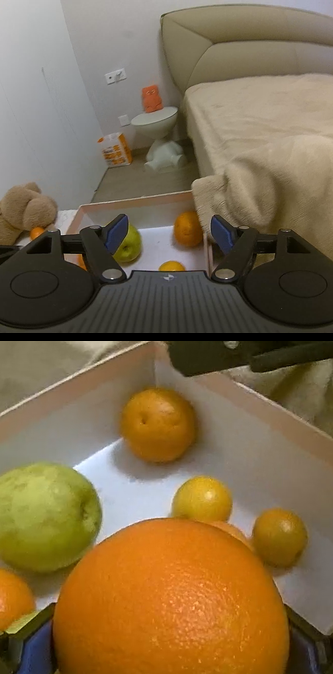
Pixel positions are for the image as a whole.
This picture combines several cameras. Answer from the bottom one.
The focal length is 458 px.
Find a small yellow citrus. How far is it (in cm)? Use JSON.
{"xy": [202, 498], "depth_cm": 24.4}
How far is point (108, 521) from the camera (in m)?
0.270
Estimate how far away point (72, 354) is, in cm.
43.6
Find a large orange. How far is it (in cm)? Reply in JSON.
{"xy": [171, 626], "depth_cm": 9.7}
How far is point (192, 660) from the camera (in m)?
0.094
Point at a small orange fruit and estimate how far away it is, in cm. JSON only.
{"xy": [280, 537], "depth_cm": 23.2}
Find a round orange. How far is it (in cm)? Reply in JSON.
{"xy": [158, 425], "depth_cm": 27.0}
